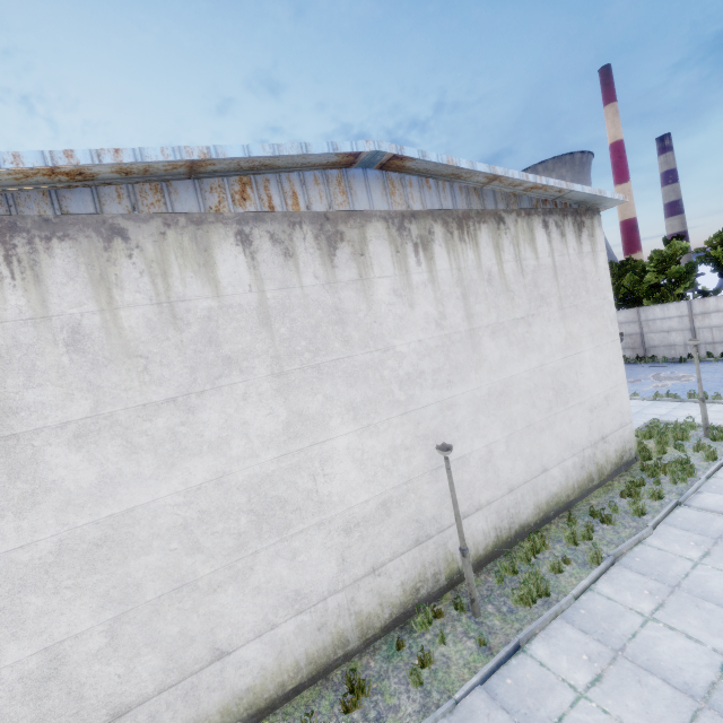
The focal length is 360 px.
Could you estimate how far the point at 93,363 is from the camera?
4.88 m

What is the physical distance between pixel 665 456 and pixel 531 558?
6794 millimetres

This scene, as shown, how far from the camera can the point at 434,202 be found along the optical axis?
786cm

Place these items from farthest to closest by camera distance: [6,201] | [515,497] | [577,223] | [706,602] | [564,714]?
[577,223], [515,497], [706,602], [564,714], [6,201]

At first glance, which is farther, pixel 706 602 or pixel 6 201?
pixel 706 602

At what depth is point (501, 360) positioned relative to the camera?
28.4 feet

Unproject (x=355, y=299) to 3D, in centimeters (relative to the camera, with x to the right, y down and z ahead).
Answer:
(-12, -116, 684)

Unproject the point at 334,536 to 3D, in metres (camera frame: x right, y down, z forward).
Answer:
(-0.47, 3.12, 6.45)

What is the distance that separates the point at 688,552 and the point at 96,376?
11149mm

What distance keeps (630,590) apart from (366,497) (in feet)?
17.1

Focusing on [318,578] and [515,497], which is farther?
[515,497]

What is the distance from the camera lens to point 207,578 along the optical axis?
17.9ft

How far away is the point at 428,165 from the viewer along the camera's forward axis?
7.25m

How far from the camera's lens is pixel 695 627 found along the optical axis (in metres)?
5.78

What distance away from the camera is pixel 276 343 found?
6082 mm

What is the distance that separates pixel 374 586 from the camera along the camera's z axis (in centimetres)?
680

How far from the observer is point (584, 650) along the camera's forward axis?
5801 millimetres

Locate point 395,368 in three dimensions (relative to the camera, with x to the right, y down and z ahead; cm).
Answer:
(69, 15, 721)

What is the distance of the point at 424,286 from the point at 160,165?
5.00 metres

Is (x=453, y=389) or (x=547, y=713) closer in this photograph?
(x=547, y=713)

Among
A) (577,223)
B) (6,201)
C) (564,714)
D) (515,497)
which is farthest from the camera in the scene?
(577,223)

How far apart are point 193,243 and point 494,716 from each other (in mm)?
8119

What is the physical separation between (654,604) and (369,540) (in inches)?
200
